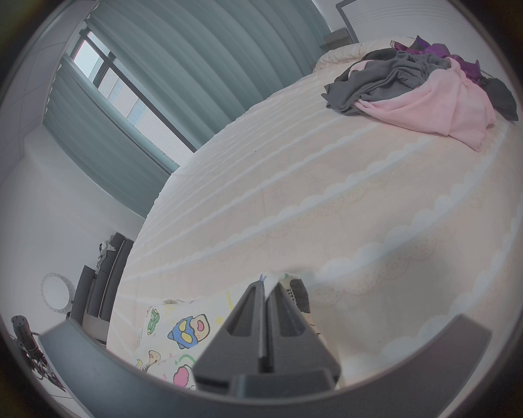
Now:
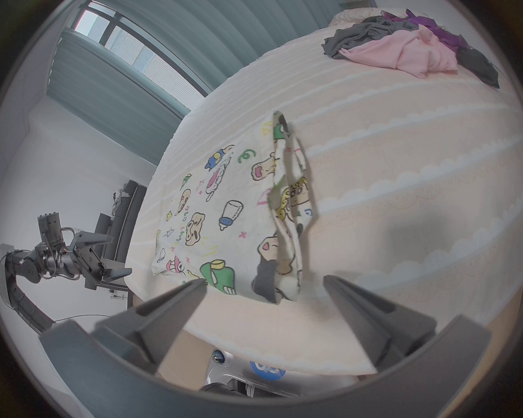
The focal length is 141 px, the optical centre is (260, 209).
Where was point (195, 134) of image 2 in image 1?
[172, 211]
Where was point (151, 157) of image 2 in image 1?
[139, 209]
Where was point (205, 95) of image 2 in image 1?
[194, 150]
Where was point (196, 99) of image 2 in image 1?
[184, 155]
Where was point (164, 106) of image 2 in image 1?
[153, 160]
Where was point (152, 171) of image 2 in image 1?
[140, 224]
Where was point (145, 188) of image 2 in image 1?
[132, 242]
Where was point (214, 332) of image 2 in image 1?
out of view
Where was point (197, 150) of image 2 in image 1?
[170, 247]
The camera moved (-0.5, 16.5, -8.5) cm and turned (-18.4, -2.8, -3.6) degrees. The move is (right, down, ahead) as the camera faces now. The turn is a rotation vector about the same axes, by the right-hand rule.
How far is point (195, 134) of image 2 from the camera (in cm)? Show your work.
In image 1: (172, 211)
Lens distortion: too large to triangulate
Depth by eye ≈ 52.8 cm
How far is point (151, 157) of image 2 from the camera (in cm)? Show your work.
In image 1: (139, 209)
Lens distortion: too large to triangulate
Depth by eye ≈ 190.1 cm
